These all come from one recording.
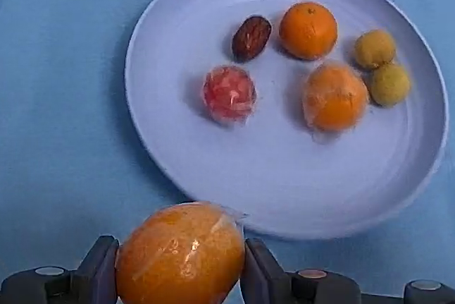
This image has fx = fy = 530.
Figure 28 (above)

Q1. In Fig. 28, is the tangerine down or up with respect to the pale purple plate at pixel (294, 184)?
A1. Up.

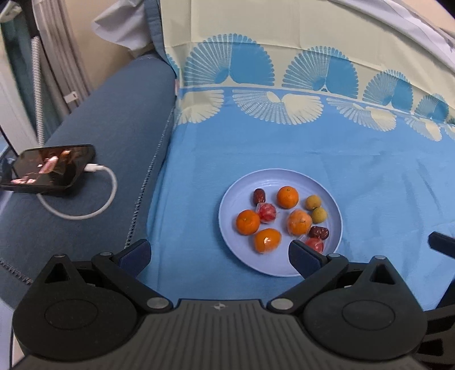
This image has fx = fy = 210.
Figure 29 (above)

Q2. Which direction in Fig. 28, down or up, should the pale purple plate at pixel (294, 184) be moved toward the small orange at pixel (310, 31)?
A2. Up.

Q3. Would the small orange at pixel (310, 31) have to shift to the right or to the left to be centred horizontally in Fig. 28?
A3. Left.

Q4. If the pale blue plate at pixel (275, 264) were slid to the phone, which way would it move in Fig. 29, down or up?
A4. Up.

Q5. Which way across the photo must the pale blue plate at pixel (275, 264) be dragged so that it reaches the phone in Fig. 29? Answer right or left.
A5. Left.

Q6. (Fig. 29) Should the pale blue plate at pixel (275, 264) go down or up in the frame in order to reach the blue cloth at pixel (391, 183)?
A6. Up.

